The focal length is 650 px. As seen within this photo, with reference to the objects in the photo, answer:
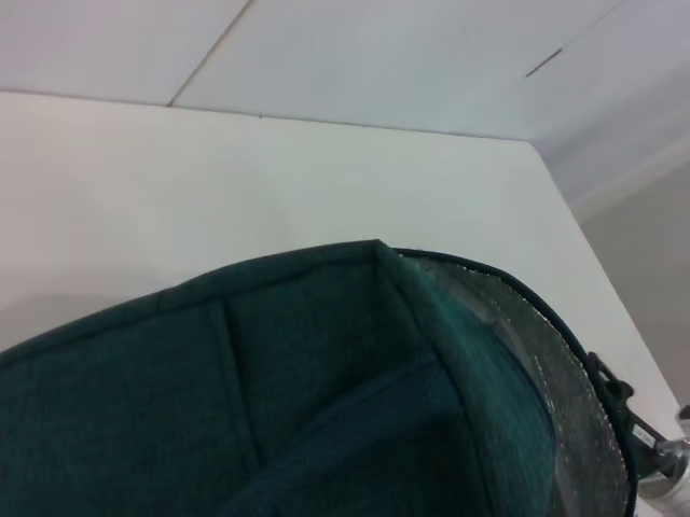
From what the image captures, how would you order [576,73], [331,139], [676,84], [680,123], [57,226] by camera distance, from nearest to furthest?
[57,226]
[331,139]
[576,73]
[676,84]
[680,123]

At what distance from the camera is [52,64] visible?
1.294 ft

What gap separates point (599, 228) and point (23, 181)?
138.7 centimetres

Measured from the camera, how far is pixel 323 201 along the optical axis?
55.9 centimetres

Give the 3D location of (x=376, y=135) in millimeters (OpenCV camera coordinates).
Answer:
(39, -128, 663)

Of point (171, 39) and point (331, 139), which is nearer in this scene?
point (171, 39)

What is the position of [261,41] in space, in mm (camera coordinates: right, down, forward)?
(-52, -151, 453)

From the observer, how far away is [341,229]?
557 millimetres

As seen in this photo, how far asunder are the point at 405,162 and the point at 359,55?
0.176 metres

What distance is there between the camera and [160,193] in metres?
0.445

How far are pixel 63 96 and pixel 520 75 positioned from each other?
456 mm

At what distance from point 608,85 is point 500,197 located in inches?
7.85

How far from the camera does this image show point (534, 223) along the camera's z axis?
817mm

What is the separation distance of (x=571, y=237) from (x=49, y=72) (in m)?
0.678

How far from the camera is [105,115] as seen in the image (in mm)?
444

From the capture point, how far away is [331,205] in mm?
564

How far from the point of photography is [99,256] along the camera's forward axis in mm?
393

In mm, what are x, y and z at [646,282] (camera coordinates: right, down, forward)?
(692, 47, 1489)

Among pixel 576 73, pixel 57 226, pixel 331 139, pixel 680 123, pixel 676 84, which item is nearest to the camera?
pixel 57 226

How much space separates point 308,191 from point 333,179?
40 millimetres

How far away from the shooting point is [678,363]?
4.861ft

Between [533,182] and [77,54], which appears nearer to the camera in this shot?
[77,54]

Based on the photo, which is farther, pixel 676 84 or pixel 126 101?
pixel 676 84
